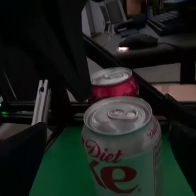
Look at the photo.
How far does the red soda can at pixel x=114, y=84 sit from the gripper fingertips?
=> about 9.5 cm
